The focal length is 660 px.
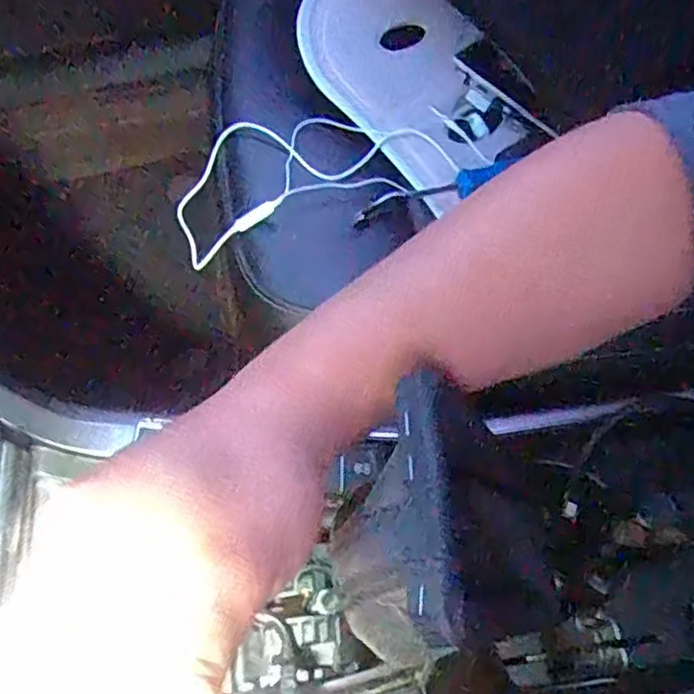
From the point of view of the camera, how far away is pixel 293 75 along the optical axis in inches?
19.85

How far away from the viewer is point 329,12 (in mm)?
507

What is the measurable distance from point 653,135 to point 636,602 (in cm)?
25.6

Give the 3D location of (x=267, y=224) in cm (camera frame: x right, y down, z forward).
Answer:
(-5.5, -8.5, 46.0)

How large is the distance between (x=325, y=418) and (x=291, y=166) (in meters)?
0.287

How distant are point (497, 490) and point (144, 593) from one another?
21.0 centimetres

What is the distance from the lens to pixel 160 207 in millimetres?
503

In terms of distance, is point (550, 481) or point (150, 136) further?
point (150, 136)

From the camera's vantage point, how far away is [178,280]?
20.21 inches

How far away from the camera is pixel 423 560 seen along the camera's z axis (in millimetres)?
205

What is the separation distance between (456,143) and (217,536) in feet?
1.341

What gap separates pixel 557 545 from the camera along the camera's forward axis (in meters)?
0.397

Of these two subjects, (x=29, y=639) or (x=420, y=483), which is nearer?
(x=420, y=483)

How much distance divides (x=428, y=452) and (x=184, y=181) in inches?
14.04

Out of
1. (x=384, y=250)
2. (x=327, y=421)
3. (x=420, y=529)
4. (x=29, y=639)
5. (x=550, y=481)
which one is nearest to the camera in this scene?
(x=420, y=529)

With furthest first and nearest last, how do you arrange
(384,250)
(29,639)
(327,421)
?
(384,250)
(29,639)
(327,421)

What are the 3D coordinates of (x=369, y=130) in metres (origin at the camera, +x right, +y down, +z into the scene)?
(0.017, -0.163, 0.498)

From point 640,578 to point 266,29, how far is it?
1.477 ft

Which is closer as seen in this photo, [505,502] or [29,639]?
[29,639]

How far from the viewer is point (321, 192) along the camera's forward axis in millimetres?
463

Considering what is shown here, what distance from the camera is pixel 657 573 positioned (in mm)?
380

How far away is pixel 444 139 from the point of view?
0.524 metres

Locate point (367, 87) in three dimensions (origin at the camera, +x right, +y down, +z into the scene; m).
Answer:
(0.016, -0.204, 0.522)
